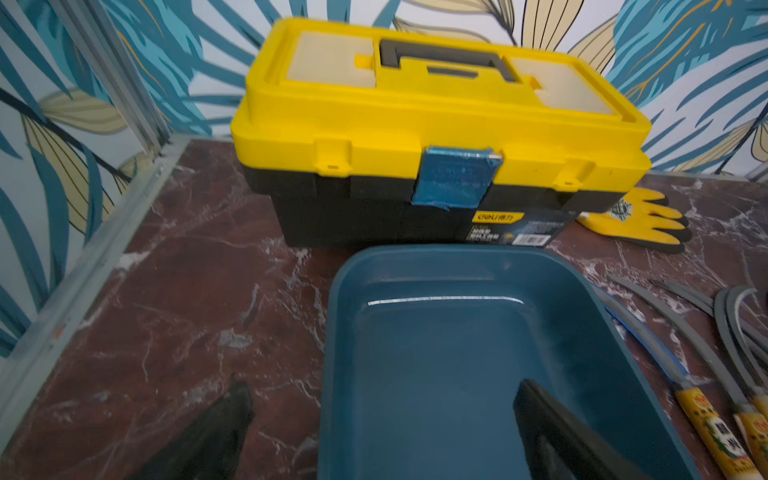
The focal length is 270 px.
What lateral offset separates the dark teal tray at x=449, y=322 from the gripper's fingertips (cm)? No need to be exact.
right by 7

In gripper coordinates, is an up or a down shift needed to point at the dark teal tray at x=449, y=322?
down

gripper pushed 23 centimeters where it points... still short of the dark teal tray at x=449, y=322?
No.

